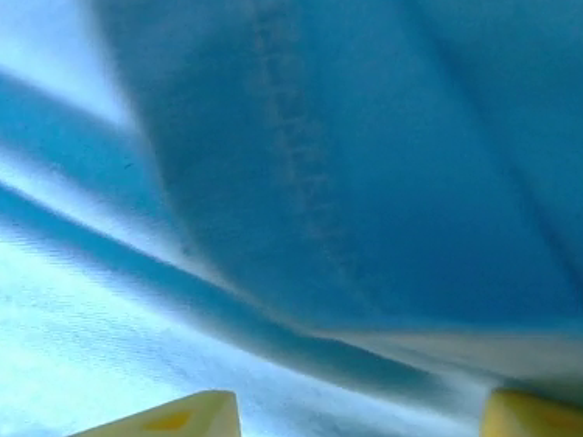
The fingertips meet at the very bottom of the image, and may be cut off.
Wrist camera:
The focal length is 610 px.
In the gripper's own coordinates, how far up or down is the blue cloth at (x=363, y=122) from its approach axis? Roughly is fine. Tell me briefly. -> You'd move 4 cm up.
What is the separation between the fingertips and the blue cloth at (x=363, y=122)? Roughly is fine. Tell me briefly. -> Something like 5 cm.
